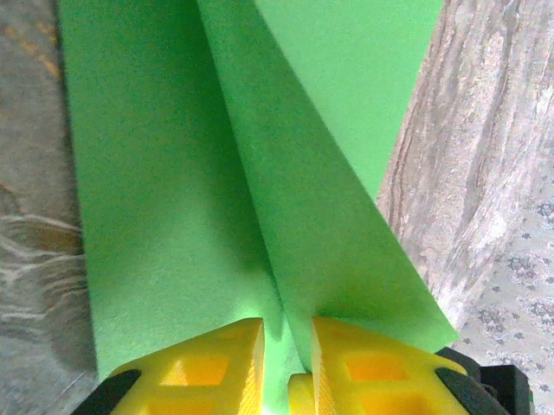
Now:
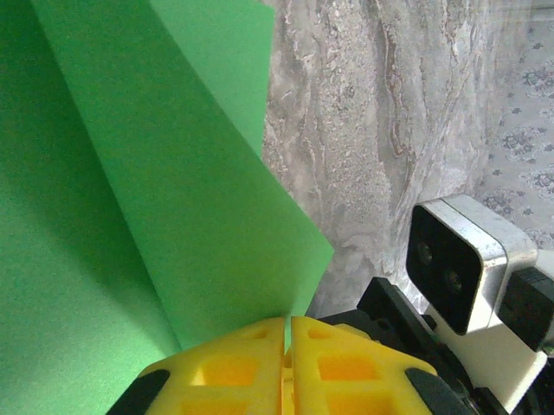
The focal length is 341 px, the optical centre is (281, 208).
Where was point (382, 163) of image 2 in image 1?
[465, 190]
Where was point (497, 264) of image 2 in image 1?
out of view
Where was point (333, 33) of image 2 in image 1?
[481, 64]
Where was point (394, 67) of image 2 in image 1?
[501, 107]
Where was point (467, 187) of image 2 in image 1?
[502, 240]
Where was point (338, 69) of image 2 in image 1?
[473, 95]
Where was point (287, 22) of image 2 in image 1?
[464, 45]
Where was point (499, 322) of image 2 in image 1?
out of view
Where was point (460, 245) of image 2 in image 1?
moved
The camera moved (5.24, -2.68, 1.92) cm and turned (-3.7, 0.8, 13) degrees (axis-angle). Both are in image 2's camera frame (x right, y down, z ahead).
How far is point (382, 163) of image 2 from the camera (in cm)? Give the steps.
In image 1: (465, 190)
Lens distortion: small
Without the rotation = (465, 190) rotated by (3.7, -0.8, -13) degrees = (449, 128)
Shift in x = 449 − 382 = 67 px
Pixels from centre = 449 − 281 = 168 px
Depth = (focal length × move right − pixels from centre × move ahead) ÷ shift = (341 × 5.24 − 168 × 1.92) ÷ 67 = (1786.84 − 322.56) ÷ 67 = 1464.28 ÷ 67 = 21.9 cm
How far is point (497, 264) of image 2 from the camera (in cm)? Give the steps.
In image 1: out of view, so can't triangulate
Depth by eye ≈ 11.0 cm
